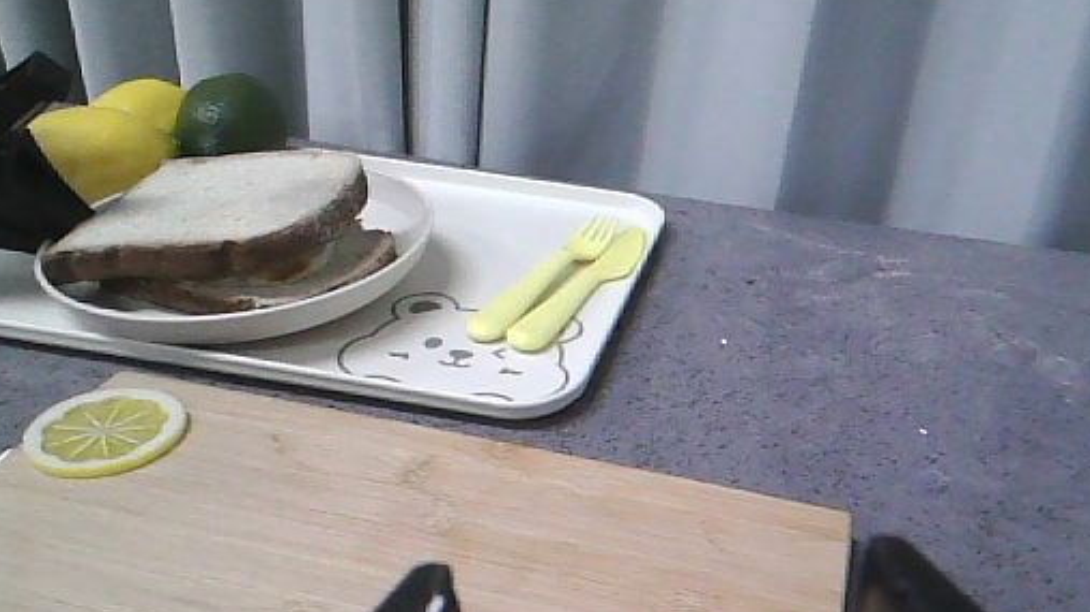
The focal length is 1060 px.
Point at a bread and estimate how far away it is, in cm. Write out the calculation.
Position in the image: (231, 215)
Edges: (73, 228), (364, 205)
Span in the image = √((364 − 73)² + (228 − 205)²) = 292 px
True span ≈ 14.6 cm
Depth = focal length × true span ÷ span in the image = 1060 × 14.6 ÷ 292 = 53.0 cm
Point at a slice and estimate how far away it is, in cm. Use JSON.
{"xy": [102, 430], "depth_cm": 43.0}
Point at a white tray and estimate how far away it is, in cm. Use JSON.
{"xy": [403, 348], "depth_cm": 53.5}
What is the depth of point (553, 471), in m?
0.431
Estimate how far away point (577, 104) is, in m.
0.767
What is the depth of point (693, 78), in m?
0.739
